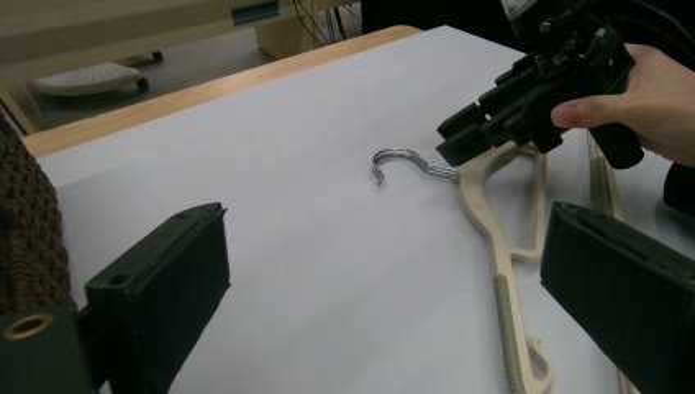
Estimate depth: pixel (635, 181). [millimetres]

approx. 330 mm

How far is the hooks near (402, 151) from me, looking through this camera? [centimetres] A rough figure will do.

approx. 36 cm

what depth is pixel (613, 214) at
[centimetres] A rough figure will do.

approx. 30 cm

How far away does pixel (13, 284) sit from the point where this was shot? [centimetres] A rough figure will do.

approx. 17 cm

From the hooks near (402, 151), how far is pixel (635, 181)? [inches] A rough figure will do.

approx. 9 in

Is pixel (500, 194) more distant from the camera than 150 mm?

yes

